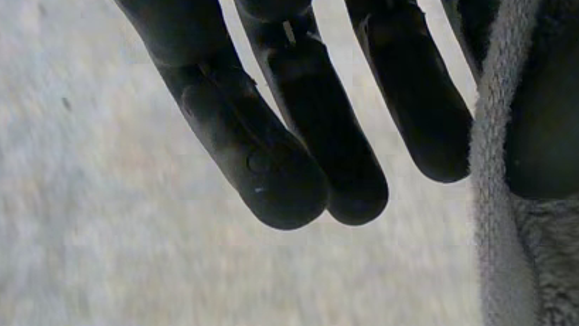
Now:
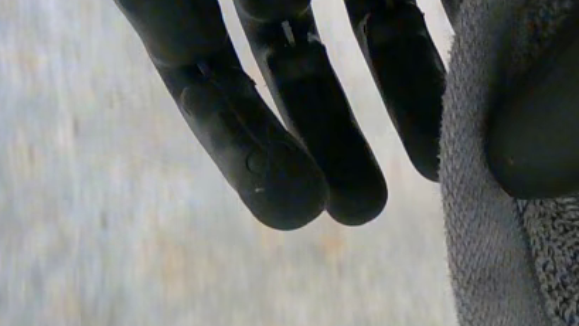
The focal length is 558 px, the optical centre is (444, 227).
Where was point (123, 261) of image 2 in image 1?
[84, 145]
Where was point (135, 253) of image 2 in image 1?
[96, 138]
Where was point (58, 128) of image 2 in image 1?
[24, 9]
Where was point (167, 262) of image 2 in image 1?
[127, 151]
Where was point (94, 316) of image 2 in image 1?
[53, 194]
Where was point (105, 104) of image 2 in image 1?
out of view
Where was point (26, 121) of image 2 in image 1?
out of view
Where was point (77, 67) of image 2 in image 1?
out of view
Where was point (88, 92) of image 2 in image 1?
out of view
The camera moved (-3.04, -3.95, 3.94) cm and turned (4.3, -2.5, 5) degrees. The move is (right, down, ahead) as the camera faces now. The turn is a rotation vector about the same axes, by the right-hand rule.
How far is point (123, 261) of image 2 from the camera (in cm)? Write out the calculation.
Same point in image 1: (84, 145)
Lens distortion: small
Without the rotation = (84, 145) rotated by (-4.3, 2.5, -5) degrees = (116, 218)
Parallax in y = 218 - 261 = -43 px
Pixels from centre = 218 - 227 = -9 px
Depth = (focal length * move down - pixels from centre * move ahead) / parallax = (558 * (-3.95) - (-9) * 3.94) / (-43) = (-2204.1 - (-35.46)) / (-43) = -2168.64 / (-43) = 50.4 cm
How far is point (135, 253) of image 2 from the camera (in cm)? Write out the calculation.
Same point in image 1: (96, 138)
Lens distortion: small
Without the rotation = (96, 138) rotated by (-4.3, 2.5, -5) degrees = (127, 211)
Parallax in y = 211 - 253 = -42 px
Pixels from centre = 211 - 227 = -16 px
Depth = (focal length * move down - pixels from centre * move ahead) / parallax = (558 * (-3.95) - (-16) * 3.94) / (-42) = (-2204.1 - (-63.04)) / (-42) = -2141.06 / (-42) = 51.0 cm
